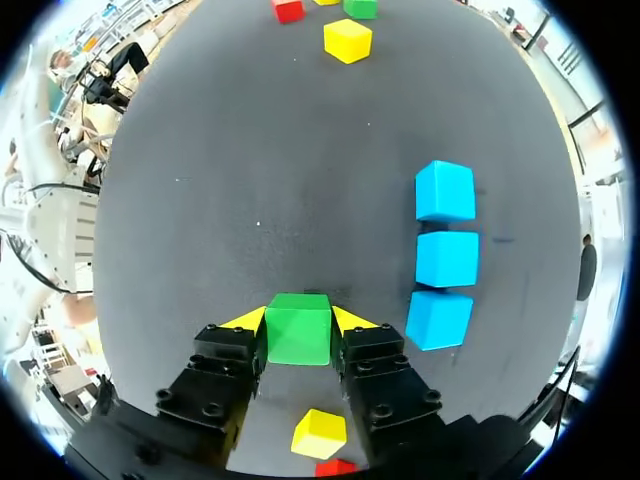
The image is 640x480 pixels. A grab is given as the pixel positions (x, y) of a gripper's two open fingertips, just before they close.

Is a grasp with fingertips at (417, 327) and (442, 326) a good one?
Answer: No

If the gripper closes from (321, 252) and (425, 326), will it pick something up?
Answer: No

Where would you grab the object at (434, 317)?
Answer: [[376, 319], [474, 312]]

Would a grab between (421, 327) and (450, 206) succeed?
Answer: No

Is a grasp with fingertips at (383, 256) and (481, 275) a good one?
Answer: Yes

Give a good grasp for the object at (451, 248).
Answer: [[384, 259], [482, 249]]

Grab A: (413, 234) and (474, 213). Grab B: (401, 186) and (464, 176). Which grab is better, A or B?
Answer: B

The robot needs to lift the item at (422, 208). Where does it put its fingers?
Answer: [[389, 174], [475, 185]]

